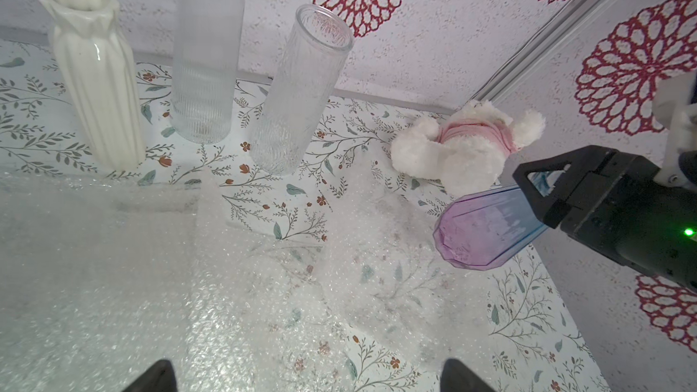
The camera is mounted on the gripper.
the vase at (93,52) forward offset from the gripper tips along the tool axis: 186 millimeters
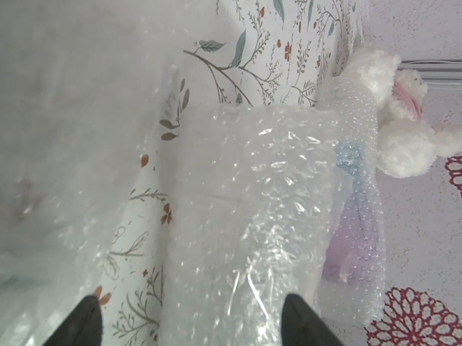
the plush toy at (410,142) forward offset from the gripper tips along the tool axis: 260 millimeters
